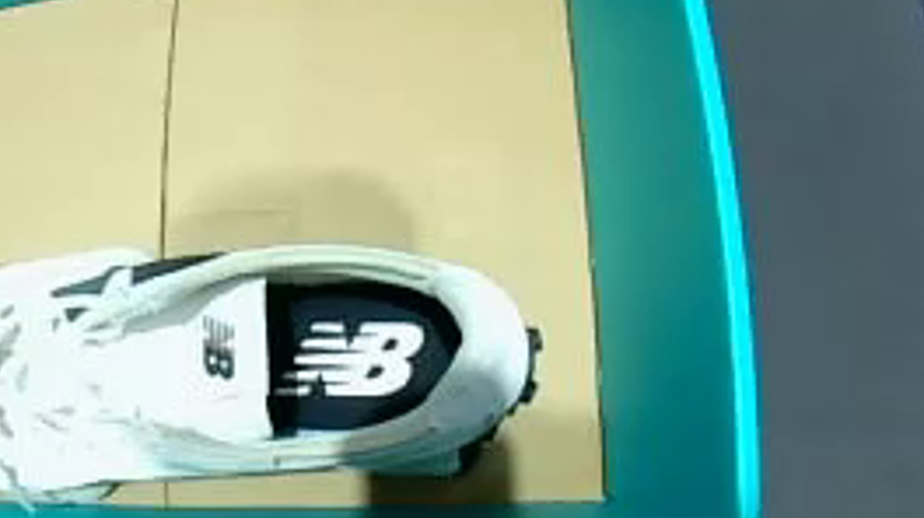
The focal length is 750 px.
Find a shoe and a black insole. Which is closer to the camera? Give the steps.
Shoe: at (71, 379), depth ≈ 24.0 cm
Black insole: at (358, 348), depth ≈ 29.8 cm
Comparison: 24.0 < 29.8
Answer: shoe
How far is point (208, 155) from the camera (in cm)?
34.3
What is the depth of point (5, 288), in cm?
26.8
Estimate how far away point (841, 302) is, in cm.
38.6
